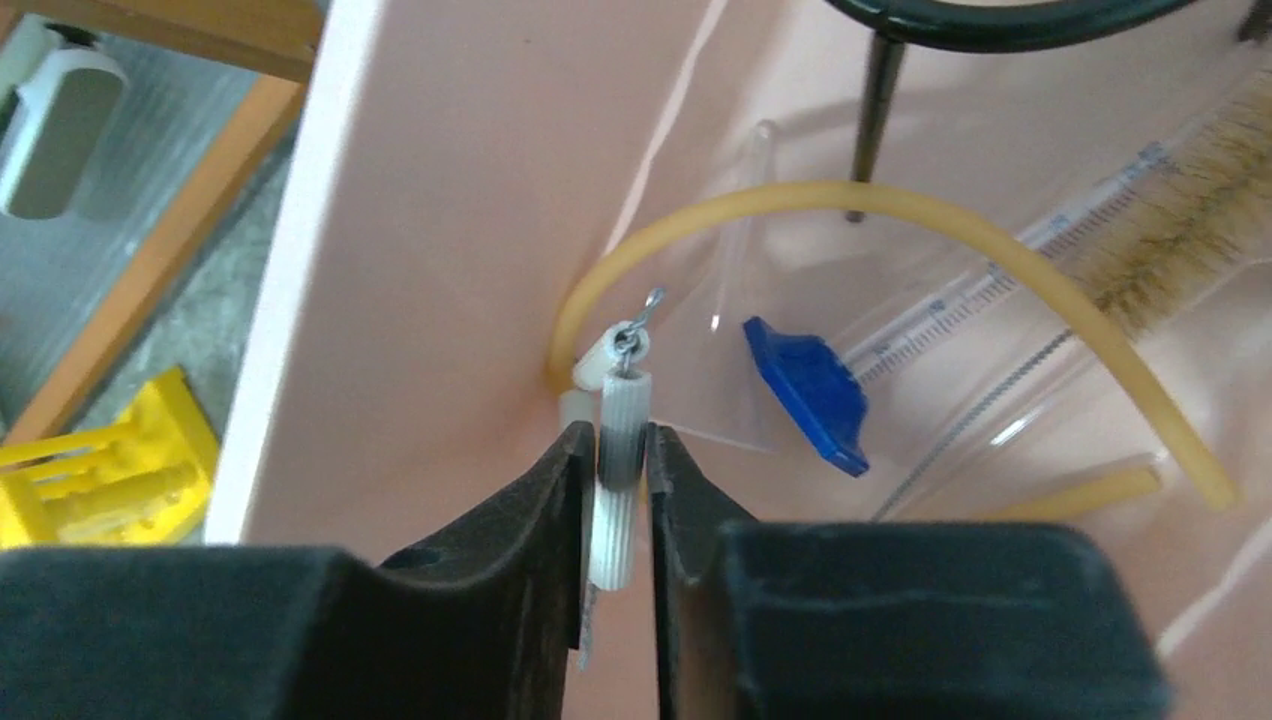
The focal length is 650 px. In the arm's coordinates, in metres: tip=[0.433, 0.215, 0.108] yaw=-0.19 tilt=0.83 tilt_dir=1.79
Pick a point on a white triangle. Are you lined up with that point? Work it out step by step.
White triangle: pixel (627, 392)
Going straight down, the gripper lands at: (734, 379)
Error right in the picture ≈ 0.005 m (measured parallel to the ground, though from here the point appears left of the landing spot)
Error up in the picture ≈ 0.013 m
Picture right, in the arm's axes = (cos(yaw), sin(yaw)) = (cos(-0.19), sin(-0.19)) = (0.982, -0.189)
Picture up, in the arm's axes = (-sin(yaw), cos(yaw)) = (0.189, 0.982)
Move = error right × picture right + error up × picture up = 0.005 × (0.982, -0.189) + 0.013 × (0.189, 0.982) = (0.007, 0.012) m
Target = tip + move = (0.433, 0.215) + (0.007, 0.012) = (0.440, 0.227) m
Distance to move = √(0.007² + 0.012²) = 0.014 m
Lined up (within 0.02 m)? 0.014 < 0.02, so yes
